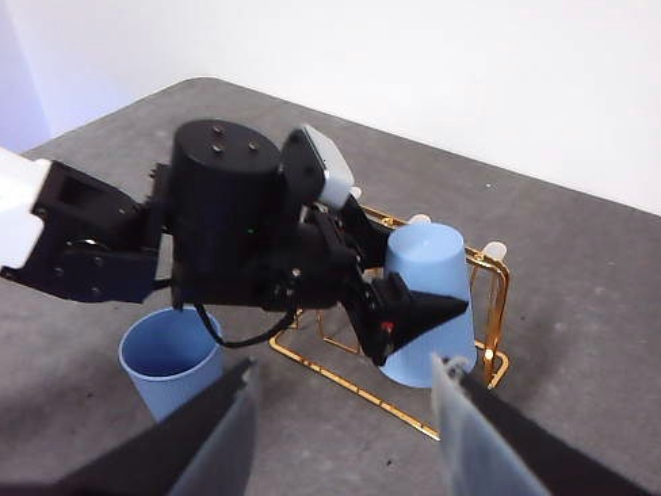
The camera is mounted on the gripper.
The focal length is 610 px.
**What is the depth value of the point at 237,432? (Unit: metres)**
Around 0.109m.

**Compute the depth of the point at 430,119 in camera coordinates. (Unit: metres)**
Around 0.949m.

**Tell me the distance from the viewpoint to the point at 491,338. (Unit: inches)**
Around 21.7in.

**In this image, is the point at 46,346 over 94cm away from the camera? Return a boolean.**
False

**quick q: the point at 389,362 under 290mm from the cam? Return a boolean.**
False

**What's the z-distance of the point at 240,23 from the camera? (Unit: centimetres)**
Around 106.2cm.

